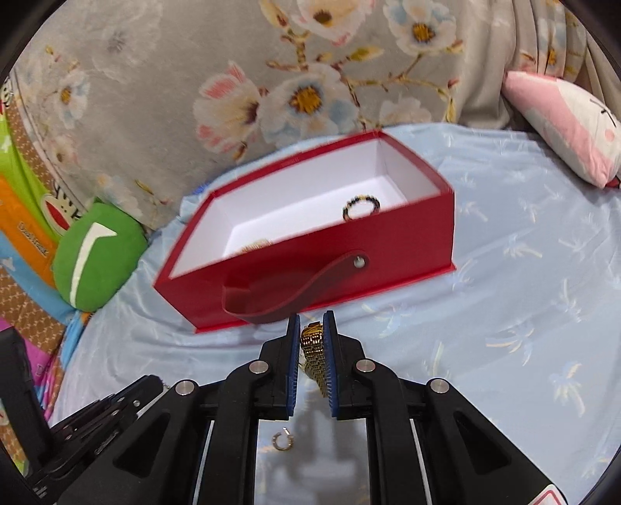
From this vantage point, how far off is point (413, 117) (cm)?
The camera is 45.8 centimetres from point (413, 117).

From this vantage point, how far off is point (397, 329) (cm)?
The camera is 19.8 centimetres from point (397, 329).

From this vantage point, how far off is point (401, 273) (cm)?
The camera is 22.6 centimetres from point (401, 273).

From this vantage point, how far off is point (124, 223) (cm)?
The camera is 55.2 centimetres from point (124, 223).

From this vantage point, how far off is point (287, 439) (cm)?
The camera is 15.6 centimetres from point (287, 439).

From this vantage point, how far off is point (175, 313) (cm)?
The camera is 34.0 centimetres from point (175, 313).

